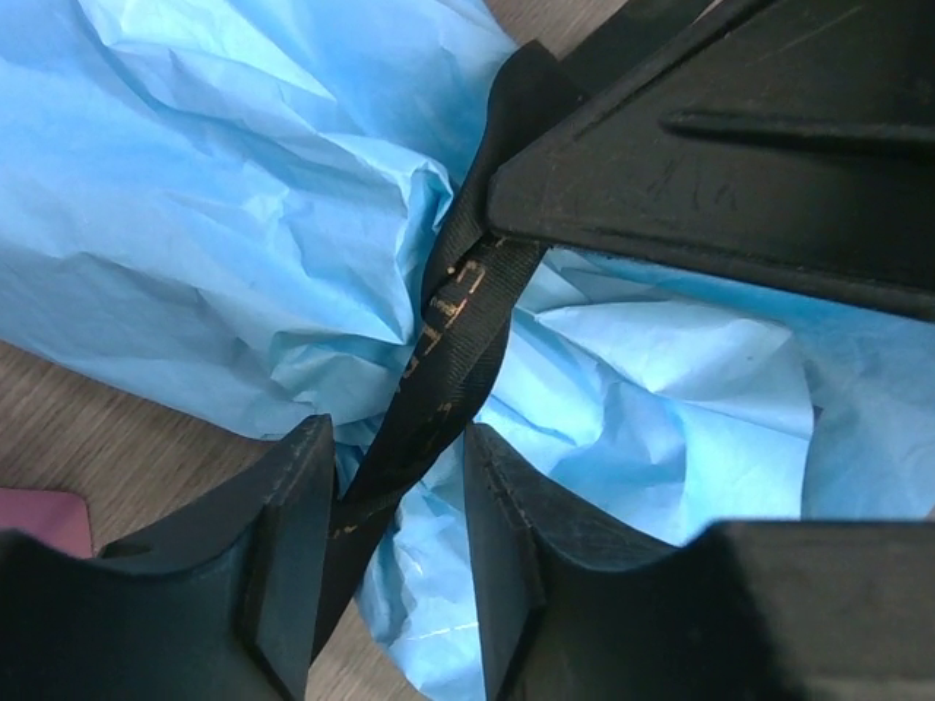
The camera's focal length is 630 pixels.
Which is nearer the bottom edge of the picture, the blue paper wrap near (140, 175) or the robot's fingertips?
the robot's fingertips

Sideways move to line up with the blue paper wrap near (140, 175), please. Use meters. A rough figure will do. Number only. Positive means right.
-0.05

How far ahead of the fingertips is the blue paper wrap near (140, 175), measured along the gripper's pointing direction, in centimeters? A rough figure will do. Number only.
3

